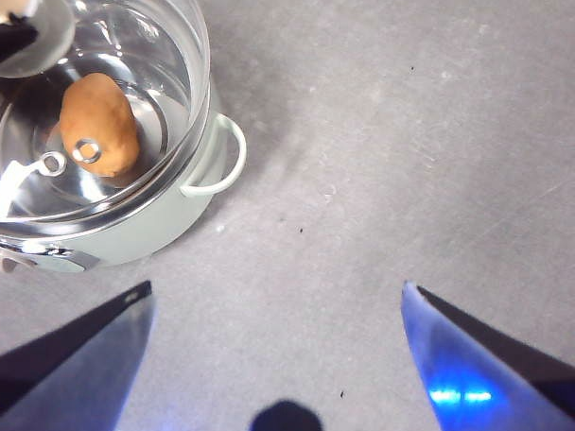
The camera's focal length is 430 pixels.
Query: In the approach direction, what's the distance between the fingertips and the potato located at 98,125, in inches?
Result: 10 in.
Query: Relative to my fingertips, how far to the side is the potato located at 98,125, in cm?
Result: 15 cm to the left.
